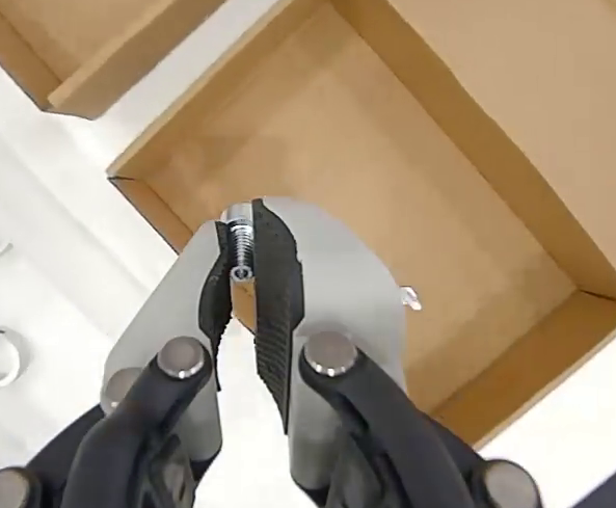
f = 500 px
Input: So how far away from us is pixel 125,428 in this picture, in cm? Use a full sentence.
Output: Pixel 125,428 is at a depth of 7.4 centimetres.
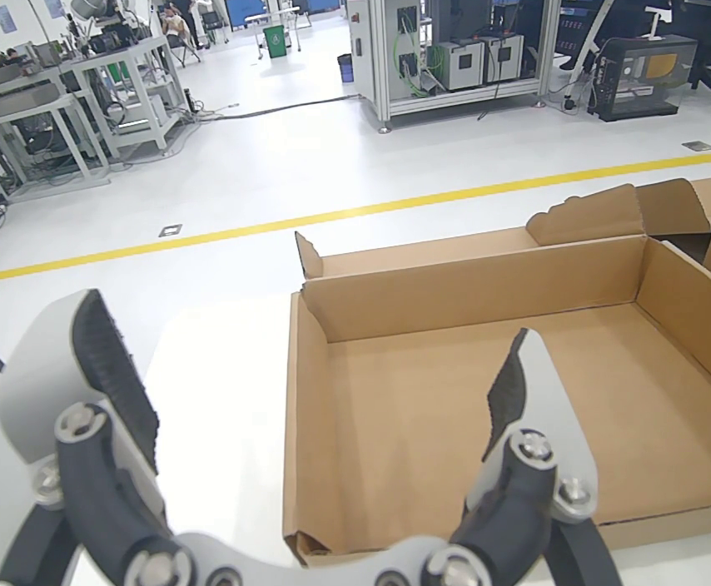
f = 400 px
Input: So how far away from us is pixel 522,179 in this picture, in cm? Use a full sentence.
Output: Pixel 522,179 is at a depth of 226.2 centimetres.
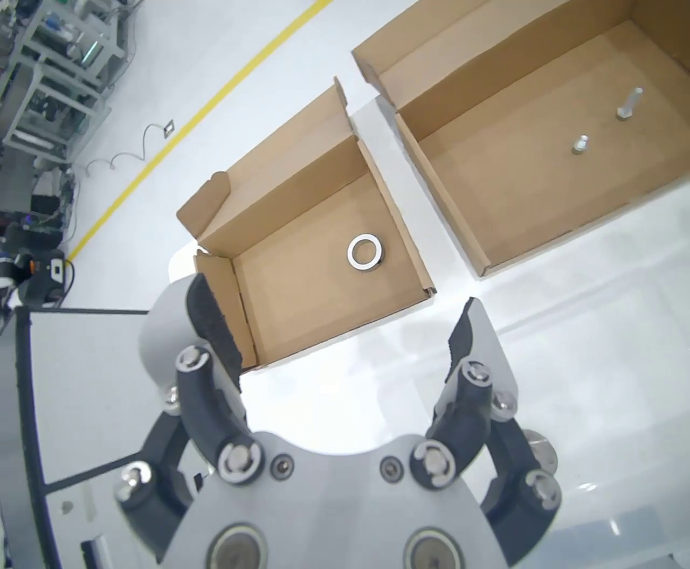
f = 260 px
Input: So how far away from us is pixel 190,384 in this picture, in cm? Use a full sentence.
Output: Pixel 190,384 is at a depth of 7.3 centimetres.
